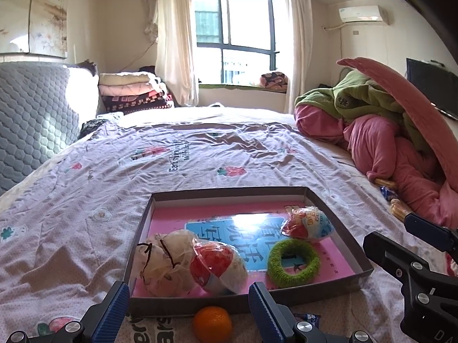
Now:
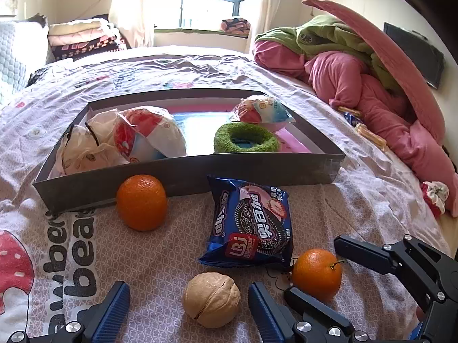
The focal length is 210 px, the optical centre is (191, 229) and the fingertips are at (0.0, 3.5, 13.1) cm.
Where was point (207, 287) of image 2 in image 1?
out of view
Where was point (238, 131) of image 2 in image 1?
[287, 248]
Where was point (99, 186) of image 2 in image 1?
[177, 305]
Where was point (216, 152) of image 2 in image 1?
[269, 281]
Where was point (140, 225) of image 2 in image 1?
out of view
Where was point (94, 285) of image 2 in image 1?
out of view
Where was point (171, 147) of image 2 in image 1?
[237, 285]
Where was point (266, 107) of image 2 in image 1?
[313, 223]
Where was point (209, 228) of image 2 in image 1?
out of view
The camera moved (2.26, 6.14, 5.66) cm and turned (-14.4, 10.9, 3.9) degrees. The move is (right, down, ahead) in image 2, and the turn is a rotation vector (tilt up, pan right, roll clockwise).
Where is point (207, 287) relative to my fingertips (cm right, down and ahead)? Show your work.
Match in image 1: out of view, so can't triangulate
Estimated depth ~ 10.4 cm
Right of the camera = (x - centre x) * depth / focal length = (207 - 191) * 10.4 / 210 = 0.8 cm
Down from the camera = (y - centre y) * depth / focal length = (287 - 229) * 10.4 / 210 = 2.9 cm
Offset = (right, down, depth) - fingertips = (0.8, 2.9, 10.4) - (0.0, 3.5, 13.1) = (0.8, -0.6, -2.7) cm
Would the fingertips close on that exact spot? maybe
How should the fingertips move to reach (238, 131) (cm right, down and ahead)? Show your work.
Match in image 1: (287, 248)
Lens distortion: too large to triangulate
Estimated depth ~ 21.0 cm
Right of the camera ~ 5.2 cm
Down from the camera ~ -10.9 cm
Offset = (right, down, depth) - fingertips = (5.2, -10.9, 21.0) - (0.0, 3.5, 13.1) = (5.2, -14.4, 7.9) cm
Would the fingertips close on that exact spot? no
